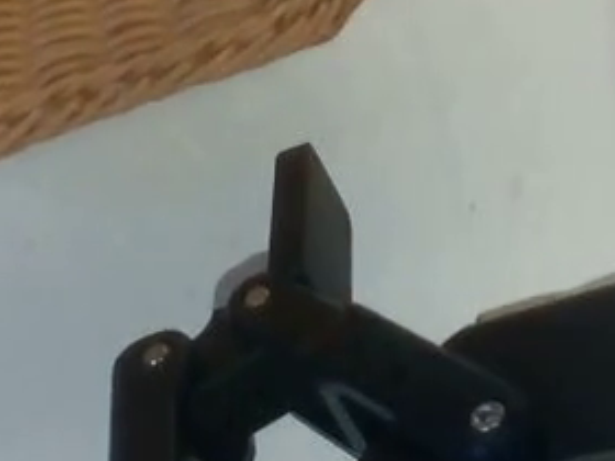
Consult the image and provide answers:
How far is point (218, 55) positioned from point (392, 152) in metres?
0.12

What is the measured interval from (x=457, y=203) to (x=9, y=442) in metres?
0.21

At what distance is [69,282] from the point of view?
19.67 inches

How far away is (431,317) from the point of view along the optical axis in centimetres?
51.7

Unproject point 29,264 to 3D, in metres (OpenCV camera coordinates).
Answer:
(-0.101, 0.013, 0.494)

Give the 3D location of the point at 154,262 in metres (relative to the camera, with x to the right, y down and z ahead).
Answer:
(-0.056, 0.012, 0.495)

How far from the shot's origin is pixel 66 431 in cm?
54.7

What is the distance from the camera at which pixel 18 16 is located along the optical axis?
39.9cm

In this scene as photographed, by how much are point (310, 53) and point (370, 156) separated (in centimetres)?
4.7

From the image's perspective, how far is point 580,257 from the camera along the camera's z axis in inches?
19.73

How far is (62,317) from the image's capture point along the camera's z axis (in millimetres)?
510

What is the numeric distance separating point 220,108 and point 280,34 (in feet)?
0.31

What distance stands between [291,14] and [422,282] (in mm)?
173

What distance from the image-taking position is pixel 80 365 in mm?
525

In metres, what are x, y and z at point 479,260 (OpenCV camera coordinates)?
(0.065, 0.011, 0.500)

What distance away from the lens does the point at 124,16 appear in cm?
38.4

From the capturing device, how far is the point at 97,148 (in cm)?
46.4

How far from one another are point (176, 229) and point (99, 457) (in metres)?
0.12
